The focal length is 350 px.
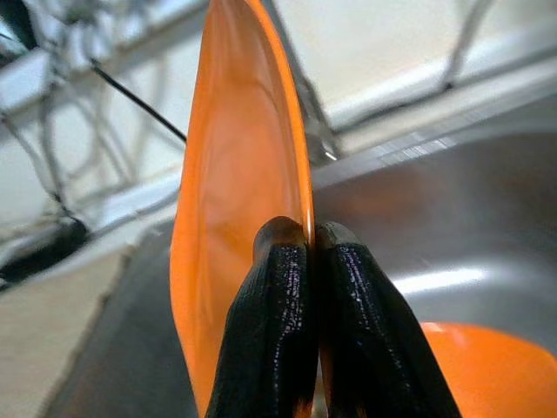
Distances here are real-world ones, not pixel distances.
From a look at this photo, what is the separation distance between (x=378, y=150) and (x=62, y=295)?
1.364 feet

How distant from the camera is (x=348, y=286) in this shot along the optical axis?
6.7cm

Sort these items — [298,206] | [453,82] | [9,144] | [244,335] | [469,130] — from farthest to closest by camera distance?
[9,144]
[453,82]
[469,130]
[298,206]
[244,335]

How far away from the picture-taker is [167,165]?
1.649ft

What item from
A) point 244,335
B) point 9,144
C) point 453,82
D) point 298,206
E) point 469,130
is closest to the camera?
point 244,335

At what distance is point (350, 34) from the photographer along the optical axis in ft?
1.286

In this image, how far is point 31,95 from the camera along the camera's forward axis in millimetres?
431

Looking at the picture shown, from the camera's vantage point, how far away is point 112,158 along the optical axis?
49.4 centimetres

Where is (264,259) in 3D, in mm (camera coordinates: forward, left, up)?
(72, 3, -12)

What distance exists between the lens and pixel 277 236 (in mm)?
80

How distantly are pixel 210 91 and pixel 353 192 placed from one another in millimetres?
221

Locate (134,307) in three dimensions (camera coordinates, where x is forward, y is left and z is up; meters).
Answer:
(0.365, 0.152, -0.109)

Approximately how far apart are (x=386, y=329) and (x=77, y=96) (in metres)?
0.498

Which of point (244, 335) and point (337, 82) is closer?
point (244, 335)

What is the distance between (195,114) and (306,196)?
151 millimetres

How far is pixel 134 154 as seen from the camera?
1.612 feet

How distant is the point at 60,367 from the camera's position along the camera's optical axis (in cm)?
31.2

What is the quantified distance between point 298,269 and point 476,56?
42.6 centimetres

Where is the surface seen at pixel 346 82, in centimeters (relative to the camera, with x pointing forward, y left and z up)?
(42.1, -8.3, 14.8)

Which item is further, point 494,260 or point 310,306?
point 494,260

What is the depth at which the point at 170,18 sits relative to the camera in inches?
14.61

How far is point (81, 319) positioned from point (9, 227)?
0.329m

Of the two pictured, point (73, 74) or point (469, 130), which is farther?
point (73, 74)
